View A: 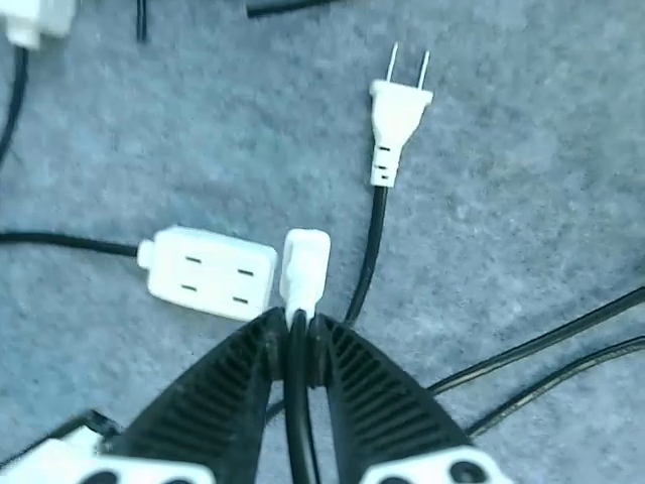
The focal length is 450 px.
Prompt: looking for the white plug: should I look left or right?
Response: Left.

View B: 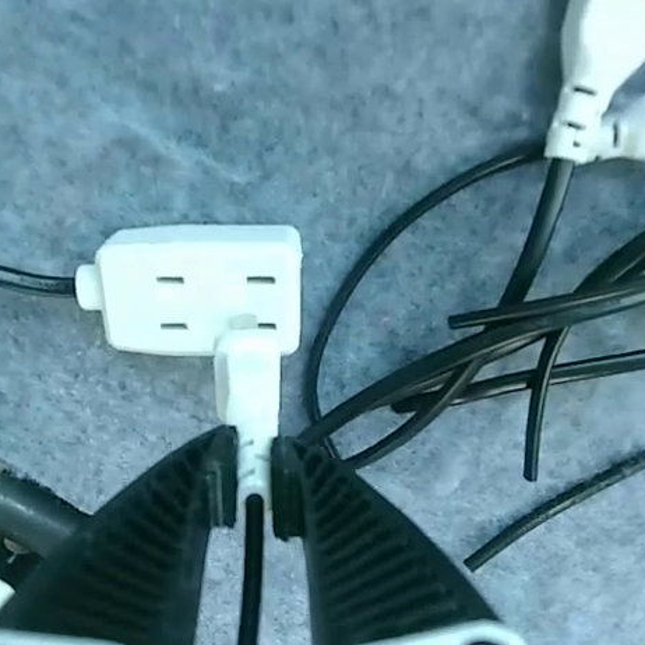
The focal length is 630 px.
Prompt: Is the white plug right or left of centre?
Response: Right.

